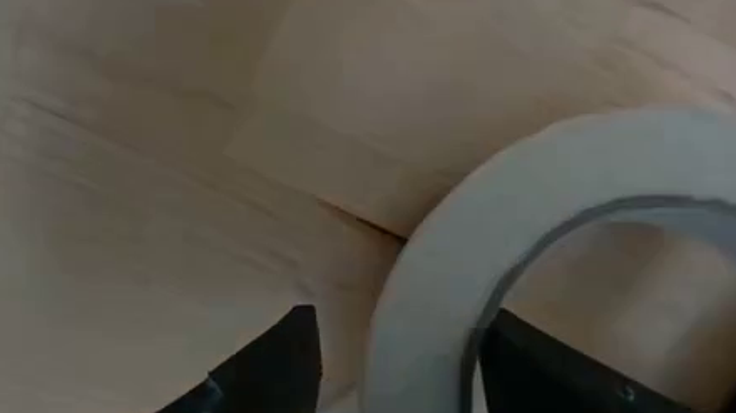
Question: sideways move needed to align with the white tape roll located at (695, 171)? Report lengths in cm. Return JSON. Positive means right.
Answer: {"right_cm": 5.2}

